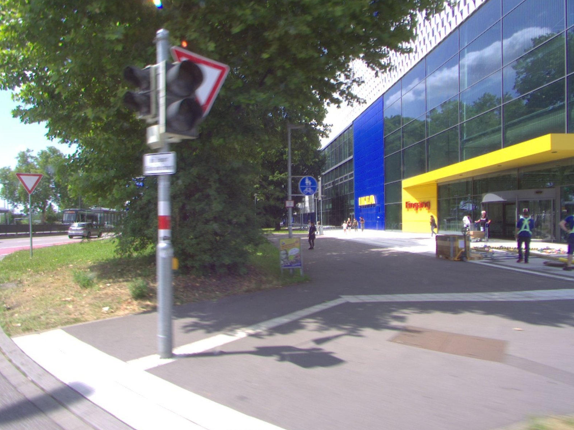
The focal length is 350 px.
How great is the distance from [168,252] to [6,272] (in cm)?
436

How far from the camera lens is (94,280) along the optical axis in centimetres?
724

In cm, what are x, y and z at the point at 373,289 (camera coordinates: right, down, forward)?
(212, 177, 885)

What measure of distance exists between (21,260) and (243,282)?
786cm

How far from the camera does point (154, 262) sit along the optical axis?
9.42 m

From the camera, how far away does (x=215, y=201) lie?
819cm

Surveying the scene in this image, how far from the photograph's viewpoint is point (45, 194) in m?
73.2

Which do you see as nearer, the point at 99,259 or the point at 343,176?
the point at 99,259

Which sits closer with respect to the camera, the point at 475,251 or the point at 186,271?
the point at 186,271

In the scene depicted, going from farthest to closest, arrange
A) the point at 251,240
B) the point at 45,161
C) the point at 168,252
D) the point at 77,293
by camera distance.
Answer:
1. the point at 45,161
2. the point at 168,252
3. the point at 251,240
4. the point at 77,293

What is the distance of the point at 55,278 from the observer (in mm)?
8199

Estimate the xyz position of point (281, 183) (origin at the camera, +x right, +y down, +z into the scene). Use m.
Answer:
(-0.93, -4.57, 53.35)

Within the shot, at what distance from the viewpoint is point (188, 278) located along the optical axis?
8.22 meters

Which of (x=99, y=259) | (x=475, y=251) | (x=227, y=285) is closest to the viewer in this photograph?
(x=227, y=285)

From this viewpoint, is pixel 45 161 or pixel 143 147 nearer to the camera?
pixel 143 147

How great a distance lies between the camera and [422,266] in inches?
510

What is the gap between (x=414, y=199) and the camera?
34866 millimetres

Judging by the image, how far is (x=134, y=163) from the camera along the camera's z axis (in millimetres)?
9122

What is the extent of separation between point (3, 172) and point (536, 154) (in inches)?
3640

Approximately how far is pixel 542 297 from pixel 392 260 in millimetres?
7385

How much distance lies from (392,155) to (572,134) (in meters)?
36.3

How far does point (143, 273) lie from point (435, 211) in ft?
96.3

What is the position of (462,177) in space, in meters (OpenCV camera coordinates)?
(13.23, -2.71, 27.54)
